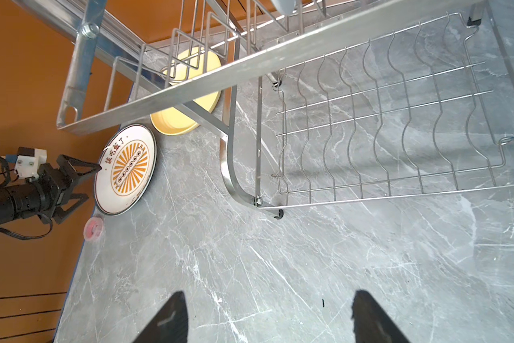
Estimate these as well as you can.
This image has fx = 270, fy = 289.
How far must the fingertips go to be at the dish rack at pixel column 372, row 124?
Approx. 14.3 in
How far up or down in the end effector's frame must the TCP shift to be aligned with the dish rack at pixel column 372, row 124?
2.7 in down
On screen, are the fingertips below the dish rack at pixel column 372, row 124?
Yes
